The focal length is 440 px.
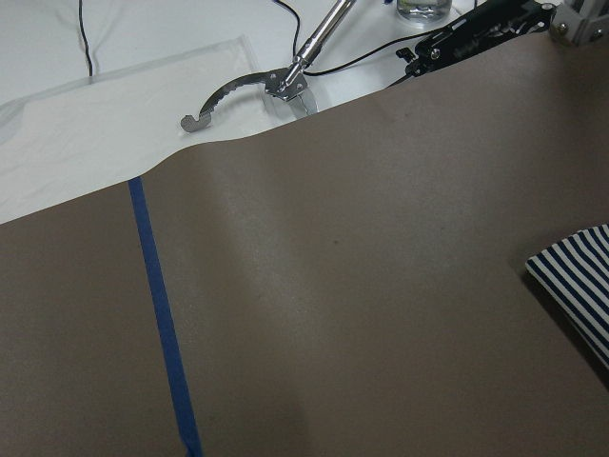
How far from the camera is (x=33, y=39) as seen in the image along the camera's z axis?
2.064ft

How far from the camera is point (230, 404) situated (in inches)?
9.89

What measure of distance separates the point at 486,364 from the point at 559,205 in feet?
0.400

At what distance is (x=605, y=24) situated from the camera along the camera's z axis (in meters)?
0.347

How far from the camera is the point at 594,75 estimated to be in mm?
346

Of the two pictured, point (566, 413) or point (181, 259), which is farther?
point (181, 259)

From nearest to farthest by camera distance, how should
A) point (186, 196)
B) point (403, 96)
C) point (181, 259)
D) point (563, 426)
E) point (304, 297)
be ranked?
1. point (563, 426)
2. point (304, 297)
3. point (181, 259)
4. point (186, 196)
5. point (403, 96)

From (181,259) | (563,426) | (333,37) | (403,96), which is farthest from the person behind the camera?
(333,37)

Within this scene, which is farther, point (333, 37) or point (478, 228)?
point (333, 37)

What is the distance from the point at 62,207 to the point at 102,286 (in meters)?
0.083

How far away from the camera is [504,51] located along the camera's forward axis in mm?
368

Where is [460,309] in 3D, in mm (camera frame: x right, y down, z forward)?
(92, 47, 264)

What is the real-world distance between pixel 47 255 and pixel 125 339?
95 mm

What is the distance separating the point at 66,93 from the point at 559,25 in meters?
0.549

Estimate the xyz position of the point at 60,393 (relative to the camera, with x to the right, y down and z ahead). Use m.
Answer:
(-0.147, 0.098, 0.264)

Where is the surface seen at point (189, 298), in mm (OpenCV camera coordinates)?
(-75, 44, 287)

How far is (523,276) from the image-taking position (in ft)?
0.887

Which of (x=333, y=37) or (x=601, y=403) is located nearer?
(x=601, y=403)

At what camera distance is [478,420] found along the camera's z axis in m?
0.233

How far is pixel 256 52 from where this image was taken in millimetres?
566

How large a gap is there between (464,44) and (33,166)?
0.493 metres

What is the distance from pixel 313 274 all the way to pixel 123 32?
1.704 feet

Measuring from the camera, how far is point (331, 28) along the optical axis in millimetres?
523
